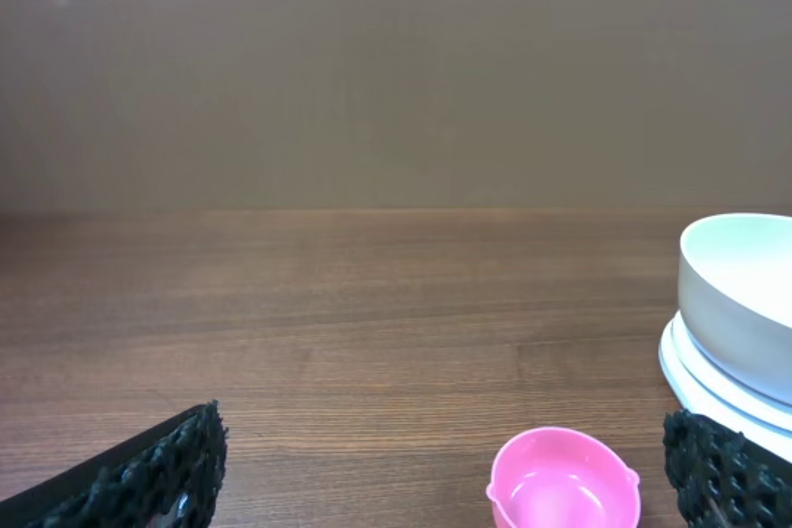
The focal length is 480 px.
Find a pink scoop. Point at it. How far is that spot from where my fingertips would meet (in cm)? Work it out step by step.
Where the fingertips would meet: at (452, 433), depth ≈ 9.5 cm
Pink scoop: at (565, 486), depth ≈ 27.1 cm
Ahead = object depth − fingertip depth = 27.1 − 9.5 = 17.6 cm
Right of the fingertips ≈ 6.3 cm
Down from the fingertips ≈ 9.3 cm
Straight-line distance = √(ahead² + right² + down²) = √(17.6² + 6.3² + 9.3²) = 20.9 cm
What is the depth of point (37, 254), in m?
0.494
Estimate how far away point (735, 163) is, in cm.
61.8
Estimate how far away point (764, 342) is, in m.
0.254
